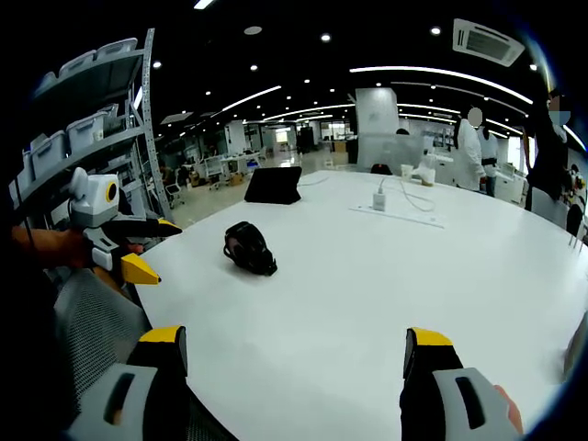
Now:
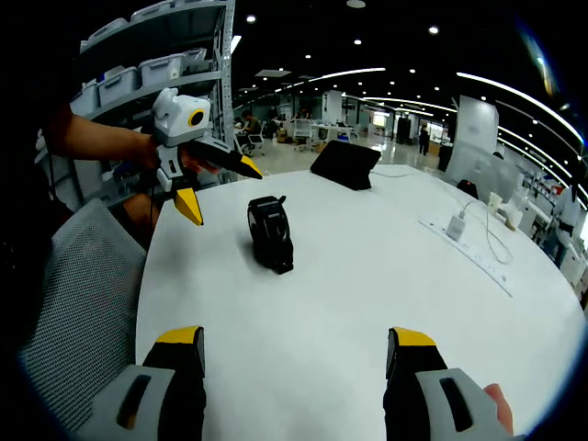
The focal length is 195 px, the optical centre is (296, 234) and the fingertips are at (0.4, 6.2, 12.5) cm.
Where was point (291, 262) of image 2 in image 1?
[274, 264]
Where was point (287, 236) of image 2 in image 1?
[264, 247]
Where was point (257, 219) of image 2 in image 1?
[240, 239]
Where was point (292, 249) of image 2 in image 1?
[271, 255]
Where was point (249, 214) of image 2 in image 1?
[229, 241]
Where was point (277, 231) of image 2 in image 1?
[259, 243]
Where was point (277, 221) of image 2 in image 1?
[257, 236]
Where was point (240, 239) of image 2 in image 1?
[222, 266]
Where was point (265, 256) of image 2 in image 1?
[256, 265]
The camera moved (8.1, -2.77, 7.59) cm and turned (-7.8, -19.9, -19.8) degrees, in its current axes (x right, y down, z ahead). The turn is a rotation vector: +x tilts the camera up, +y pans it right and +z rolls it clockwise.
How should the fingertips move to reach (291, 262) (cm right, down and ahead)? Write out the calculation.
Same point in image 1: (274, 264)
Lens distortion: small
Without the rotation = (274, 264) rotated by (7.8, 19.9, 19.8) degrees = (337, 240)
Parallax in x = 337 − 291 = 46 px
Pixels from centre = 337 − 296 = 41 px
Depth = (focal length × move right − pixels from centre × move ahead) / parallax = (195 × 8.1 − 41 × 7.59) / 46 = (1579.5 − 311.19) / 46 = 1268.31 / 46 = 27.6 cm
Right of the camera = (x − centre x) × depth / focal length = (291 − 296) × 27.6 / 195 = -0.7 cm
Down from the camera = (y − centre y) × depth / focal length = (262 − 234) × 27.6 / 195 = 4.0 cm
Offset = (right, down, depth) − fingertips = (-0.7, 4.0, 27.6) − (0.4, 6.2, 12.5) = (-1.1, -2.2, 15.1) cm
Between the fingers? no
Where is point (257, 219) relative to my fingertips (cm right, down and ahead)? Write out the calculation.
Same point in image 1: (240, 239)
Lens distortion: small
Without the rotation = (240, 239) rotated by (7.8, 19.9, 19.8) degrees = (314, 206)
Parallax in x = 314 − 257 = 57 px
Pixels from centre = 314 − 296 = 18 px
Depth = (focal length × move right − pixels from centre × move ahead) / parallax = (195 × 8.1 − 18 × 7.59) / 57 = (1579.5 − 136.62) / 57 = 1442.88 / 57 = 25.3 cm
Right of the camera = (x − centre x) × depth / focal length = (257 − 296) × 25.3 / 195 = -5.1 cm
Down from the camera = (y − centre y) × depth / focal length = (219 − 234) × 25.3 / 195 = -1.9 cm
Offset = (right, down, depth) − fingertips = (-5.1, -1.9, 25.3) − (0.4, 6.2, 12.5) = (-5.5, -8.1, 12.8) cm
Between the fingers? no
